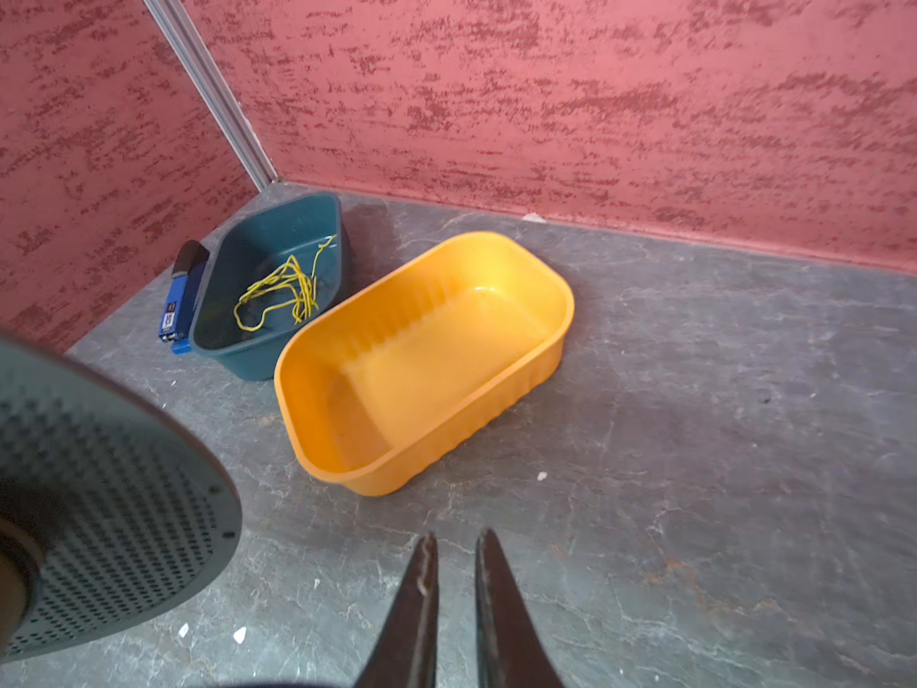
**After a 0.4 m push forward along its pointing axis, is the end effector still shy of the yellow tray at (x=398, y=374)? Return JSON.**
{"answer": false}

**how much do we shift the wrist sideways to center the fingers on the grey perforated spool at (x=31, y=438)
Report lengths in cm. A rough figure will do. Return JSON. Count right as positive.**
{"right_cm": -9}

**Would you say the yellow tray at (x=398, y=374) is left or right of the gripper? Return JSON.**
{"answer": "left"}

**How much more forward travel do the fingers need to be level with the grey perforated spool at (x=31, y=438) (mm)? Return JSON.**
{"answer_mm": 6}

